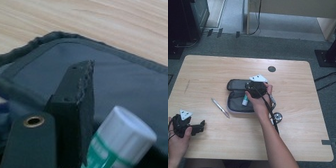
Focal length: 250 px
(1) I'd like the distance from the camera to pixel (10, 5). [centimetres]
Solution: Looking through the camera, pixel (10, 5) is about 28.8 cm away.
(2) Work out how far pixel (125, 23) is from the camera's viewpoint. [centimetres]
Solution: The range from the camera to pixel (125, 23) is 25.7 cm.
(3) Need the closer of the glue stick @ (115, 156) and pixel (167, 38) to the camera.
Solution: Looking at the glue stick @ (115, 156) and pixel (167, 38), the camera sits closer to the glue stick @ (115, 156).
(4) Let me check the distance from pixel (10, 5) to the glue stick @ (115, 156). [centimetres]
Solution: The vector from pixel (10, 5) to the glue stick @ (115, 156) has a length of 23.8 cm.
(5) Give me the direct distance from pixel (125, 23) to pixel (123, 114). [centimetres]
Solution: The estimated distance from pixel (123, 114) to pixel (125, 23) is 18.0 cm.
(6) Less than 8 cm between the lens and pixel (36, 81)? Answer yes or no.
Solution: No.
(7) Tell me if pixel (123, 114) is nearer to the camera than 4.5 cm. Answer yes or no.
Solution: No.
